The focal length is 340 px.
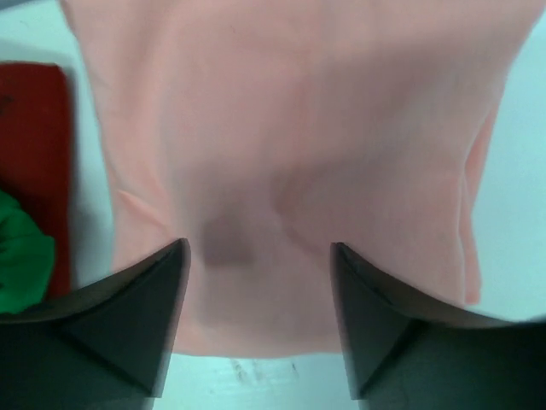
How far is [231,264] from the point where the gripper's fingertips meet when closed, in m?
0.070

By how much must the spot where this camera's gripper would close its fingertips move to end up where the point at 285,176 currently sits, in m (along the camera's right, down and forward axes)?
(0.014, -0.036, 0.051)

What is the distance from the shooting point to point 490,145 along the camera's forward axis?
189mm

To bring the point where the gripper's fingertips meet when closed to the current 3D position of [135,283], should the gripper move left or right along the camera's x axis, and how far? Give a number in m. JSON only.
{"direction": "left", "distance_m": 0.032}

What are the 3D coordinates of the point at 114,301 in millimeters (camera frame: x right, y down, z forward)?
(-38, 23, 80)

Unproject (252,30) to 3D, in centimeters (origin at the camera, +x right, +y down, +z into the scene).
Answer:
(-1.0, -9.8, 18.5)

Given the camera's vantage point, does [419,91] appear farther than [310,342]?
No

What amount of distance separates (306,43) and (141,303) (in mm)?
159

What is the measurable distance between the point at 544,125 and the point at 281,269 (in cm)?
17.2

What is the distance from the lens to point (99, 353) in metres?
0.073

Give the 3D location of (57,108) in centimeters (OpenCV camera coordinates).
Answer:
(-12.5, -5.8, 19.4)

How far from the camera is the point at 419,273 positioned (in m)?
0.207

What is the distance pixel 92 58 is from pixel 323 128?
0.142 m

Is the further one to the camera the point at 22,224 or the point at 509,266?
the point at 509,266

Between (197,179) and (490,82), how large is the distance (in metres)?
0.175

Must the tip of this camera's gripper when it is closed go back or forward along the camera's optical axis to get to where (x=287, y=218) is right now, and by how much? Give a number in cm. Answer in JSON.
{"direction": "forward", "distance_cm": 5.6}

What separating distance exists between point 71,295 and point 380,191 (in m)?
0.166

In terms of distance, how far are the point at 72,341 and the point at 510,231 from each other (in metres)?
0.226

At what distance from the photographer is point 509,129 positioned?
0.187 m

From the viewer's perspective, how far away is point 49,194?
0.657 feet

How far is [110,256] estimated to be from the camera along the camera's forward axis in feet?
0.719

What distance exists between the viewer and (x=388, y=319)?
75 mm

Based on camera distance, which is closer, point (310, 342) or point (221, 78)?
point (221, 78)

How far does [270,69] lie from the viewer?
7.42 inches

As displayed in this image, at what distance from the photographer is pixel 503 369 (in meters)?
0.043
